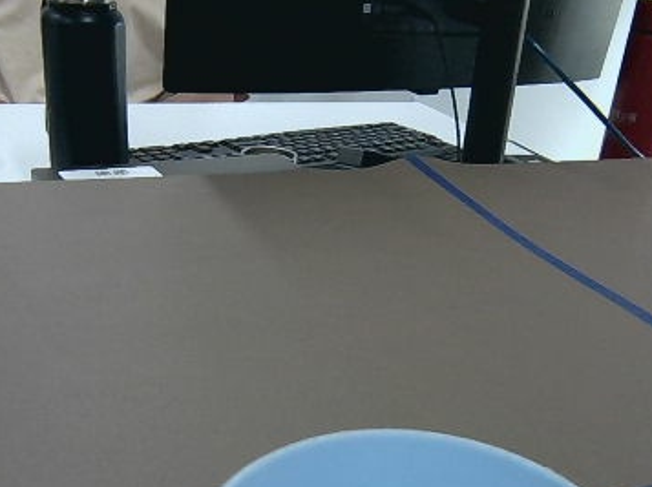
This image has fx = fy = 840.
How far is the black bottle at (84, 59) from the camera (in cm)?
68.4
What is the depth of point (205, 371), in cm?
35.7
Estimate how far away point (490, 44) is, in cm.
72.1
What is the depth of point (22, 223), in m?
0.492
